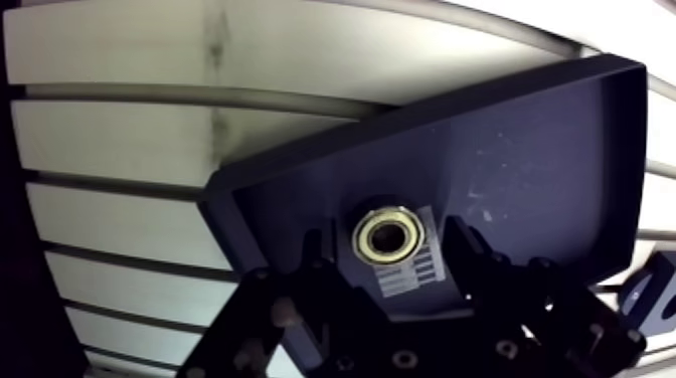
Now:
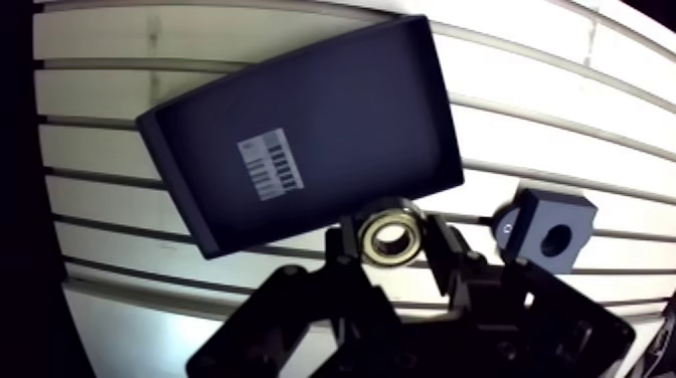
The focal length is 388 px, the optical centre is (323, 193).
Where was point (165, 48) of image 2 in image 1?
[236, 71]
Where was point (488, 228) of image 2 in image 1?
[615, 295]
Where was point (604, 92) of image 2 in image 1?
out of view
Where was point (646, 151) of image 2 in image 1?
out of view
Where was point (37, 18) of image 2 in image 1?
[10, 16]
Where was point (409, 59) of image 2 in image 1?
[597, 113]
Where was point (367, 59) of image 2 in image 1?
[553, 111]
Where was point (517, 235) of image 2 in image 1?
[643, 303]
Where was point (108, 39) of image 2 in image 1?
[132, 52]
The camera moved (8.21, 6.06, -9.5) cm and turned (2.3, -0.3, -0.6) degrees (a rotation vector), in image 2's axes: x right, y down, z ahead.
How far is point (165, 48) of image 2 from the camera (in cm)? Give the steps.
Match in image 1: (236, 71)
Lens distortion: too large to triangulate
Depth ≈ 25.2 cm
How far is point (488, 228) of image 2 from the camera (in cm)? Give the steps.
Match in image 1: (615, 295)
Lens distortion: too large to triangulate
Depth ≈ 32.1 cm
